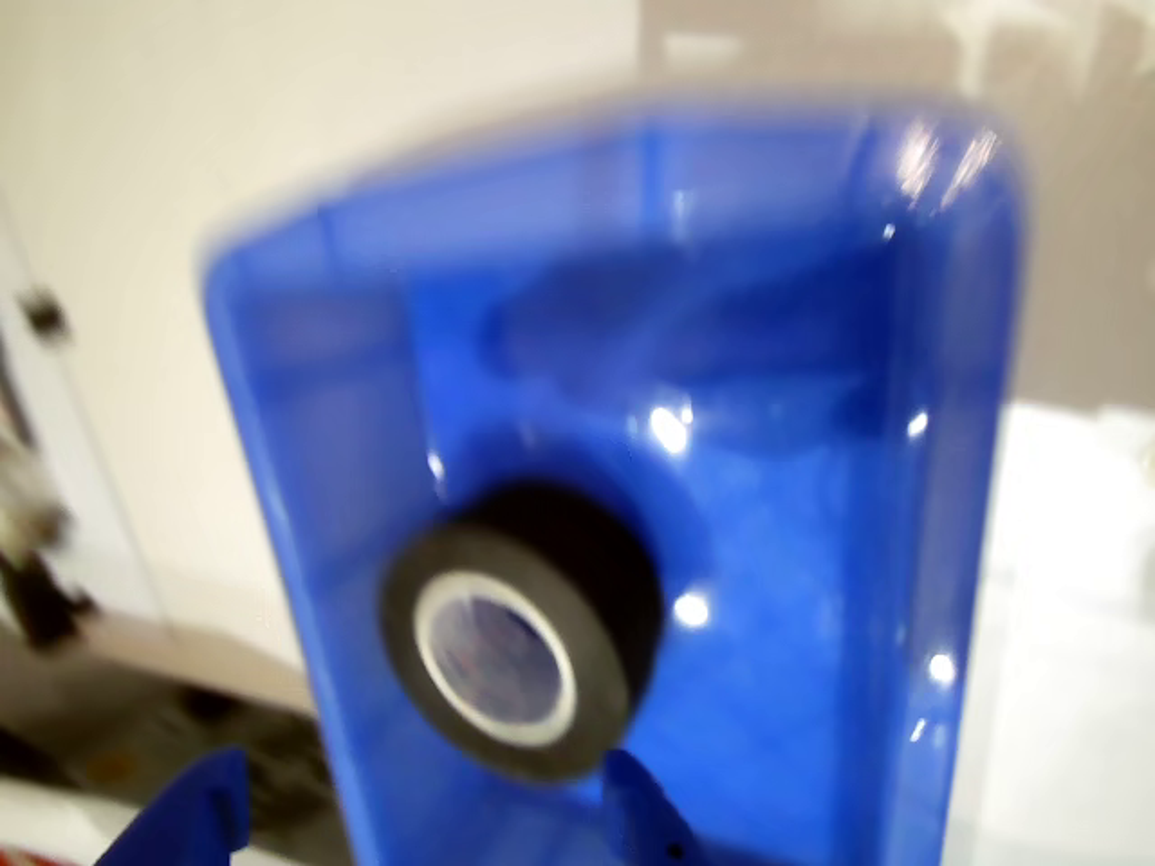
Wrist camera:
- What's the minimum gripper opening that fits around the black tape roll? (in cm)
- 8 cm or so.
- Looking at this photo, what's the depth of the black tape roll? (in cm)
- I'd estimate 18 cm.
